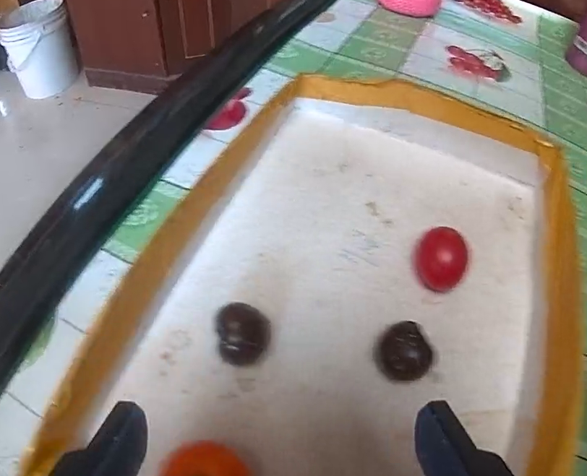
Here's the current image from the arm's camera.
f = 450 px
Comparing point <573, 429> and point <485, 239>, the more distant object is point <485, 239>.
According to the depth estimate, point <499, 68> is 15.3 inches from the camera.
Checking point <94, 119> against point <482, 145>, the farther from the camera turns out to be point <94, 119>.
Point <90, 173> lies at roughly 10.7 inches from the camera.
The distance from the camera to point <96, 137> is 56.3 inches.
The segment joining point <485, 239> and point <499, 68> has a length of 9.4 inches.
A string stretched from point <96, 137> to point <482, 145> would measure 56.9 inches.
